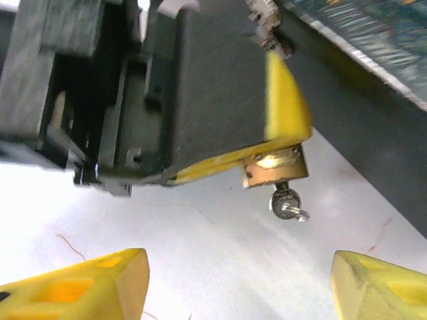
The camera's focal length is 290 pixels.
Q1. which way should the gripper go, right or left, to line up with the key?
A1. right

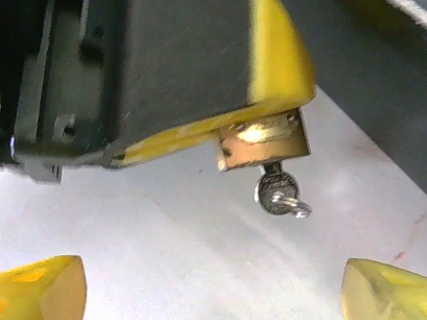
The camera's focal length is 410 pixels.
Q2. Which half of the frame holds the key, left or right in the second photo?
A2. right

